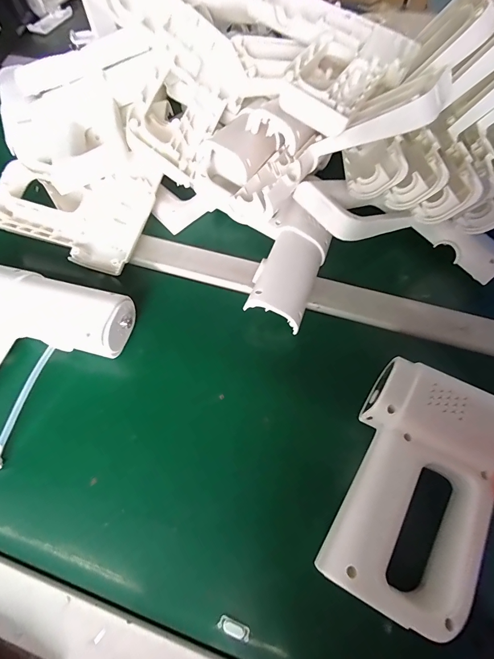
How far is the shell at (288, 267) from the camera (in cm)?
37.4
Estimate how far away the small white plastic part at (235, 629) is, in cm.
24.4
